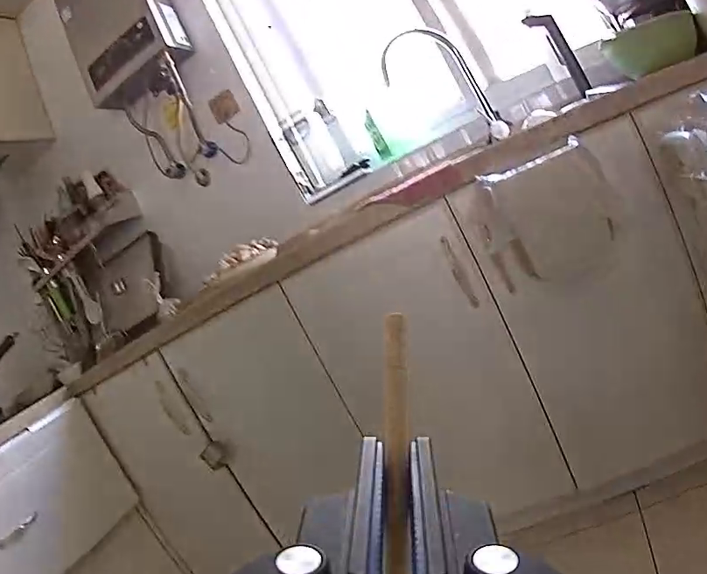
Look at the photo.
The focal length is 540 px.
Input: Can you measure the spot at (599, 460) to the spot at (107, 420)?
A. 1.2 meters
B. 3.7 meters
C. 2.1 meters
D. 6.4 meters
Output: A.
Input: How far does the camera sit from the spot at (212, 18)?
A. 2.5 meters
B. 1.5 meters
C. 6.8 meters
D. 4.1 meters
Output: B.
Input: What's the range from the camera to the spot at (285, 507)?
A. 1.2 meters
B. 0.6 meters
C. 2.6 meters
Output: A.
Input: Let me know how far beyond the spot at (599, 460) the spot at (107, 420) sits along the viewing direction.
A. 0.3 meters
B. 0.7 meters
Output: A.
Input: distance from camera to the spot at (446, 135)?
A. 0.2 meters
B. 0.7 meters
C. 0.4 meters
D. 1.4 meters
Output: D.
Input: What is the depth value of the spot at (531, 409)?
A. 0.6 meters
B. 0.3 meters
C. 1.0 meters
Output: C.
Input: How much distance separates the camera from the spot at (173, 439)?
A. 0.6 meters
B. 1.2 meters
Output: B.
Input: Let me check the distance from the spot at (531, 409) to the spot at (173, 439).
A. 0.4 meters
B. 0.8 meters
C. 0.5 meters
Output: B.
